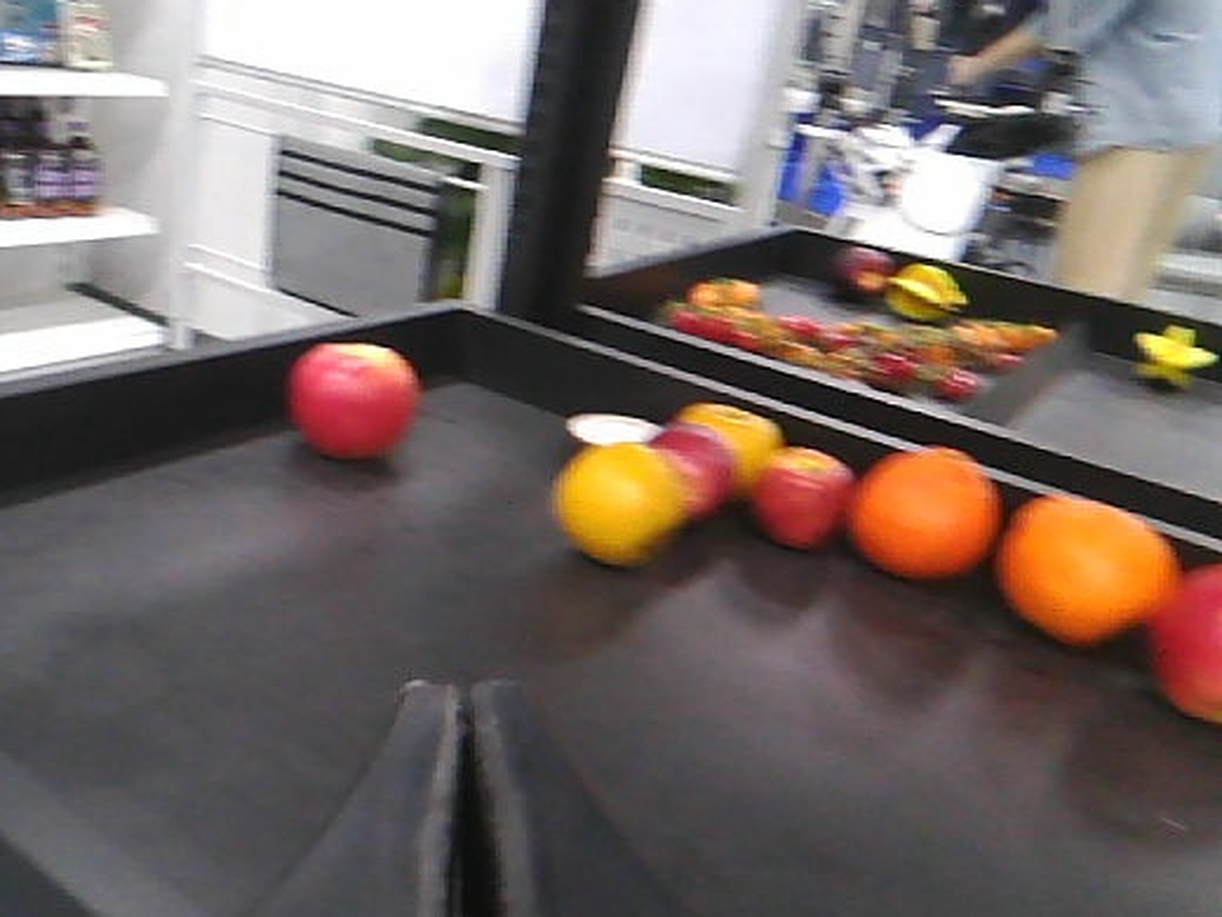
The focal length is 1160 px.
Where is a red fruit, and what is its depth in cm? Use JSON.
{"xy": [1194, 640], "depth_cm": 69.4}
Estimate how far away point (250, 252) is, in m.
2.55
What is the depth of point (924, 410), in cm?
99.3
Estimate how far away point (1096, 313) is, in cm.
153.3
